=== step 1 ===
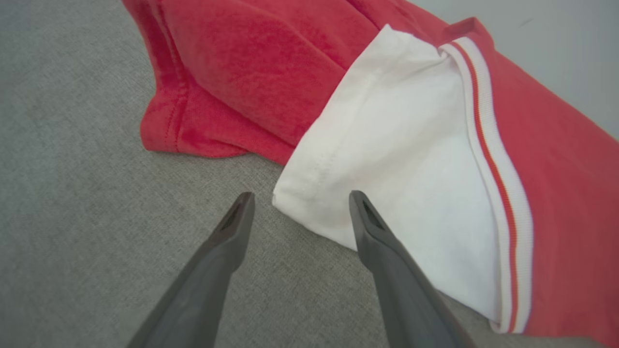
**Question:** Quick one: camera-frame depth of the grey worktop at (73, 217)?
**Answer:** 118 millimetres

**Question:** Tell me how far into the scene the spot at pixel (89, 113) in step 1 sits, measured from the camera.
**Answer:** 141 millimetres

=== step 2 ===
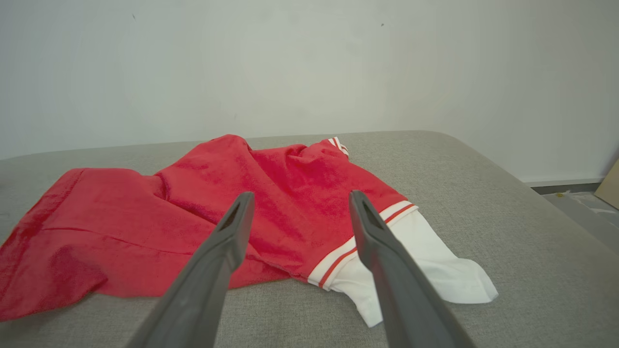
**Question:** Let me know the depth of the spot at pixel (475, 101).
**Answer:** 647 millimetres

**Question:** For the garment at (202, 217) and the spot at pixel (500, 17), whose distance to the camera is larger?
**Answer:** the spot at pixel (500, 17)

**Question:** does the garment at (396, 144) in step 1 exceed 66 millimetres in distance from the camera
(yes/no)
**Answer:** yes

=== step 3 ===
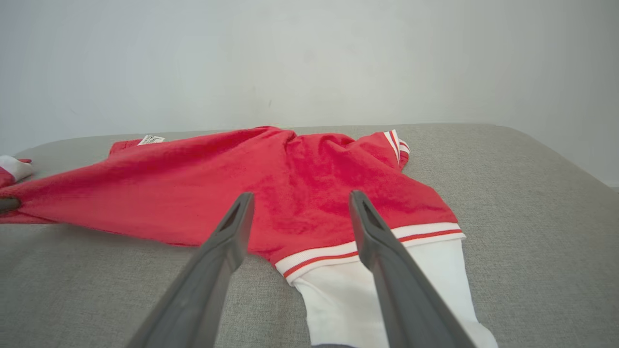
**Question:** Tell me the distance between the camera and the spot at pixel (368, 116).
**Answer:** 606 millimetres

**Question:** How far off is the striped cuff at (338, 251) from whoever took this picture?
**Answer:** 195 millimetres

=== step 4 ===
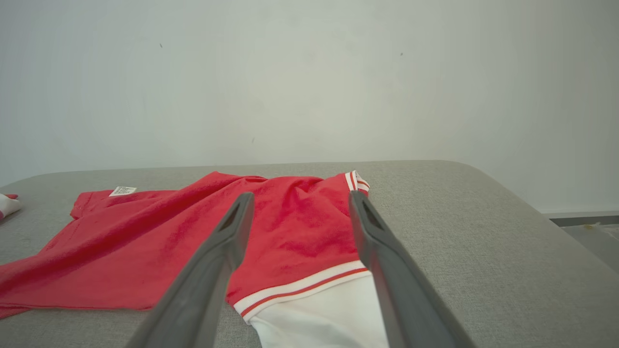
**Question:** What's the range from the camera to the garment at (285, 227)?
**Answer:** 286 millimetres

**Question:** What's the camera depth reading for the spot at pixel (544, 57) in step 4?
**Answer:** 542 millimetres

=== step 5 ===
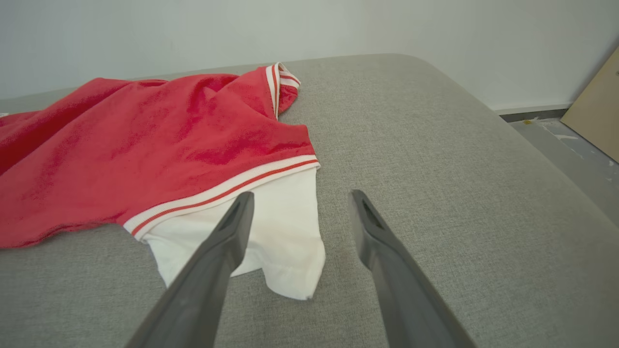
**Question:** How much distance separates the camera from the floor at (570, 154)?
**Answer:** 738 millimetres

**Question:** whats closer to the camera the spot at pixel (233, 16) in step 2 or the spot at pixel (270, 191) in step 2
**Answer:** the spot at pixel (270, 191) in step 2

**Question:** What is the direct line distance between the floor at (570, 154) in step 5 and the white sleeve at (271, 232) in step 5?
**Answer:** 1065 millimetres

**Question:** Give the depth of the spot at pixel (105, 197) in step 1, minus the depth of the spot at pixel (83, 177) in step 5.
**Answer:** -81 millimetres

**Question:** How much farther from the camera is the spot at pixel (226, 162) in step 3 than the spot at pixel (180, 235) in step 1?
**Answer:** 169 millimetres

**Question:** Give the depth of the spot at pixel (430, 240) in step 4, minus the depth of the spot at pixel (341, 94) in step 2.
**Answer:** -348 millimetres

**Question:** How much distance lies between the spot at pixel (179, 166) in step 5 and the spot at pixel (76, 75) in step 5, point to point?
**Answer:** 573 millimetres

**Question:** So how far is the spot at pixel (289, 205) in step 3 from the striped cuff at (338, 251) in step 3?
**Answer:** 67 millimetres

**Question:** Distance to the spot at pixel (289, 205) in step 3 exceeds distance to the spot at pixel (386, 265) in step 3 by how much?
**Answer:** 158 millimetres

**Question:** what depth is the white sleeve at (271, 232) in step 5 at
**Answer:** 174 millimetres

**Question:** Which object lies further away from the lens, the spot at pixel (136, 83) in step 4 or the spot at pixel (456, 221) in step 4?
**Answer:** the spot at pixel (136, 83) in step 4

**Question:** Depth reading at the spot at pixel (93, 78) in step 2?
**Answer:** 574 millimetres

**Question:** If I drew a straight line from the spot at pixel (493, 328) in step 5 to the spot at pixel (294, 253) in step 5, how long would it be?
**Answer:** 137 millimetres

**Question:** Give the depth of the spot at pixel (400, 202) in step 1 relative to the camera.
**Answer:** 119 millimetres

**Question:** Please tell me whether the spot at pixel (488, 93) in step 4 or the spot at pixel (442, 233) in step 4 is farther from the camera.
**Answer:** the spot at pixel (488, 93) in step 4

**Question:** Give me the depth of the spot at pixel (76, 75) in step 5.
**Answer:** 520 millimetres

